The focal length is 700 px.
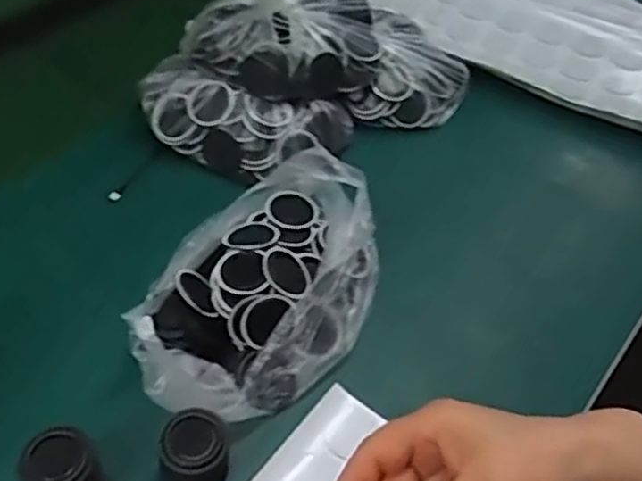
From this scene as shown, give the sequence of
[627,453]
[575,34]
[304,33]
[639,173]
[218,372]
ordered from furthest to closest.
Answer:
[575,34] → [639,173] → [304,33] → [218,372] → [627,453]

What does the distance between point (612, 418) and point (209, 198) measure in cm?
35.8

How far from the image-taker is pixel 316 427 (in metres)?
0.443

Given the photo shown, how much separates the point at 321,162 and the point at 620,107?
321mm

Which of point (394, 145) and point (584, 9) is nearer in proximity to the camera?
point (394, 145)

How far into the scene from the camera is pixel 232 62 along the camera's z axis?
0.562 meters

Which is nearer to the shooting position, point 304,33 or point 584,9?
point 304,33

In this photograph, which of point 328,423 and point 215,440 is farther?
point 328,423

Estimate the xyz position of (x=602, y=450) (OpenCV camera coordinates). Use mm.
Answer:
(143, 107, 361)

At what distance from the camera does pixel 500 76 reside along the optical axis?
0.671 metres

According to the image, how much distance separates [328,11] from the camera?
1.929 ft

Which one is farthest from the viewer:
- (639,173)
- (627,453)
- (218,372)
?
(639,173)

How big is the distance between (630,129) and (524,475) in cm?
41.6

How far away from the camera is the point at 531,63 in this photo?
689 mm

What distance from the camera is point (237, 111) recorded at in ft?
1.848

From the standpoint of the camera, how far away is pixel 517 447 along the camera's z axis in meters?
0.353

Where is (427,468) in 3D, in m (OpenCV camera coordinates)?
(0.055, 0.120, 0.370)

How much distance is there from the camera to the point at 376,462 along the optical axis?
357 millimetres

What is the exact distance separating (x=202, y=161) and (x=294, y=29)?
13.1cm

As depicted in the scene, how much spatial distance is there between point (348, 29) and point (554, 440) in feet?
1.242

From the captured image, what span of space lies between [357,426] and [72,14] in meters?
0.657

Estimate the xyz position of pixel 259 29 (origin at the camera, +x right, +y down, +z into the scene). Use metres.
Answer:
(-0.049, -0.168, 0.559)

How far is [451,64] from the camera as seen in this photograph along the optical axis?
0.652 meters
